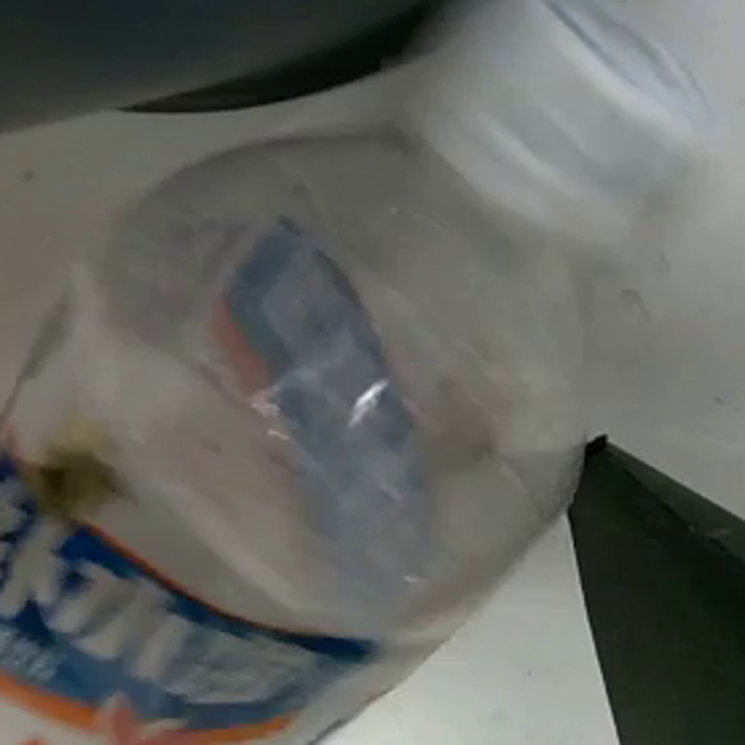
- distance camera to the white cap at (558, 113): 5.3 inches
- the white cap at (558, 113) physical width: 1.6 inches
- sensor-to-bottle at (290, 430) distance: 4.8 inches
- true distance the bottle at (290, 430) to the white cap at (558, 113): 2.1 inches
